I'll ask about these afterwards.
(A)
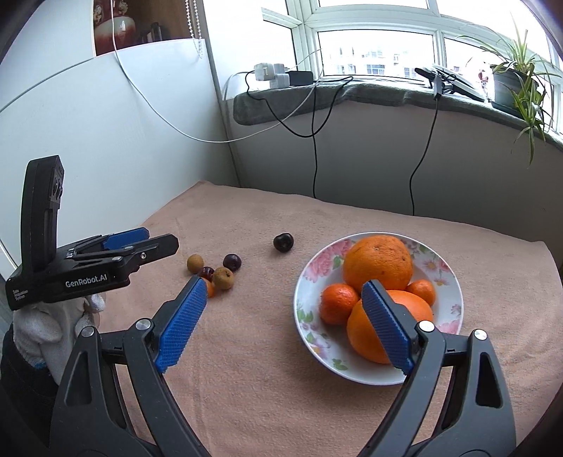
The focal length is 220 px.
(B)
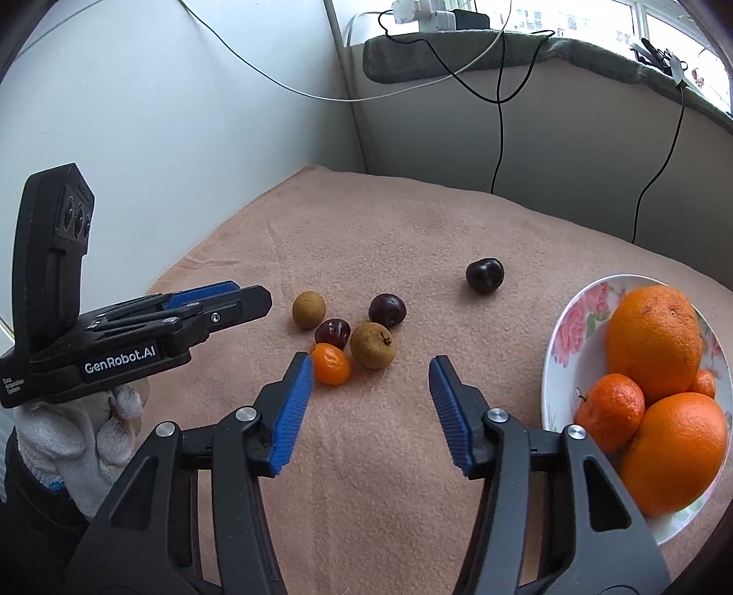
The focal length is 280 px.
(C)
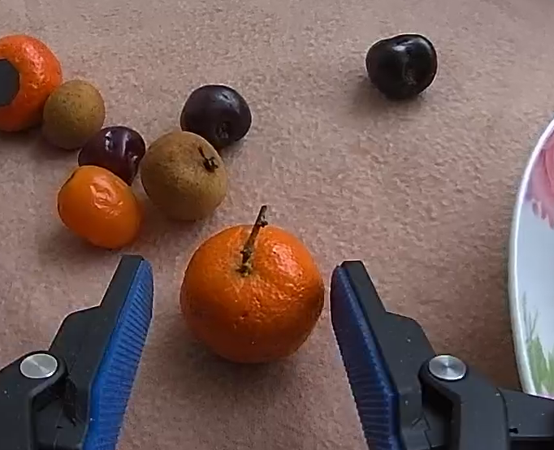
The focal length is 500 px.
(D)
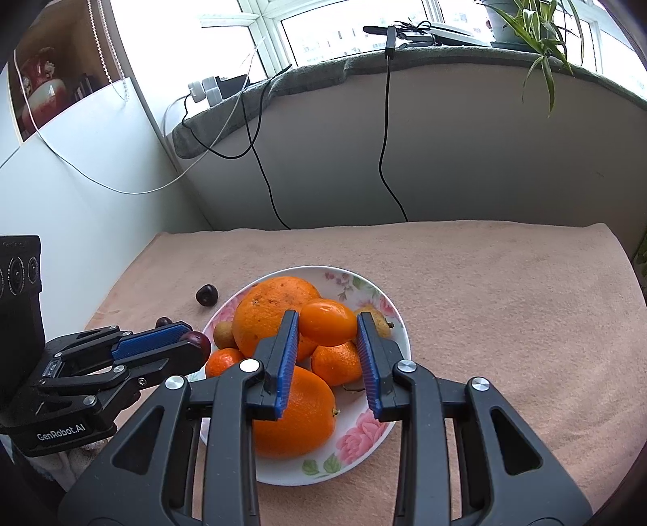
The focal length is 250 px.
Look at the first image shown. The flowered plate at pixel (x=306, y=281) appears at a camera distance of 22.0 cm.
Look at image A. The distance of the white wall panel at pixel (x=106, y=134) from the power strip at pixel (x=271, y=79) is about 40.2 cm.
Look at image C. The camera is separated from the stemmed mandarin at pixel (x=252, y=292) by 12.0 cm.
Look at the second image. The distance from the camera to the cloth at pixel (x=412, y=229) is 26.1 cm.
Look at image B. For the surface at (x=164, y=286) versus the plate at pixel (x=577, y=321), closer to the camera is the plate at pixel (x=577, y=321).
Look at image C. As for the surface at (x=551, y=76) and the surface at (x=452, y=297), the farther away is the surface at (x=551, y=76).
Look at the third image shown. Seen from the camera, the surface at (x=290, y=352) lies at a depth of 13.1 cm.
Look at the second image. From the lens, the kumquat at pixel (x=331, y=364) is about 16.2 cm away.
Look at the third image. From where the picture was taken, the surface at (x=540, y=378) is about 10.2 cm away.
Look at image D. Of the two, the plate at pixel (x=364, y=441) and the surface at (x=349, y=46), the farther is the surface at (x=349, y=46).
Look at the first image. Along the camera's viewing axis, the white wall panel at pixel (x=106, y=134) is 28.1 cm out.
